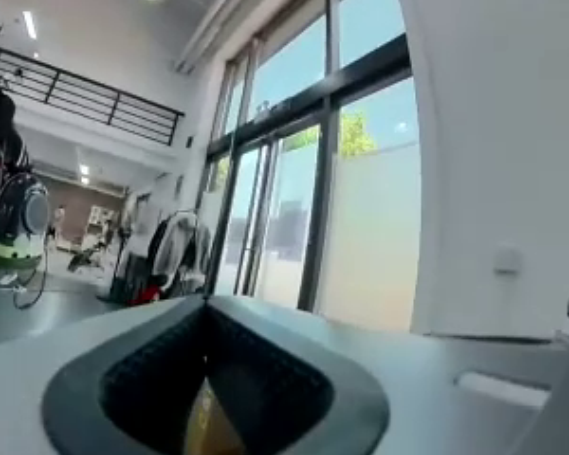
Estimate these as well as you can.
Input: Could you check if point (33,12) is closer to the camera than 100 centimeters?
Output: no
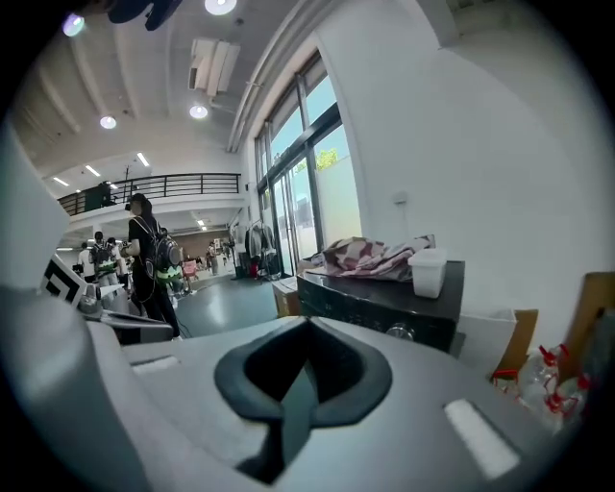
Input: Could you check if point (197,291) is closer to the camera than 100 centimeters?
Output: no
